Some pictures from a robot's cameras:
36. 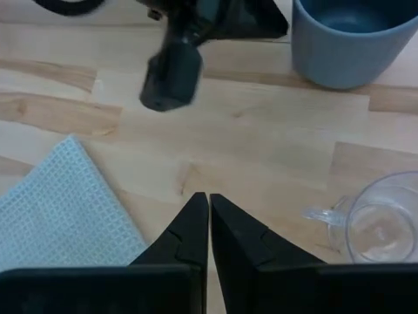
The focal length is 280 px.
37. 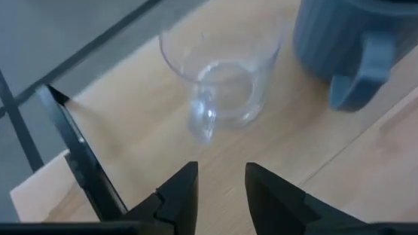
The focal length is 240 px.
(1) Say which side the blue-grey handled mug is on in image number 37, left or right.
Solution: Right
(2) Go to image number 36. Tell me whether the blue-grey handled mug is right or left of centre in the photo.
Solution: Right
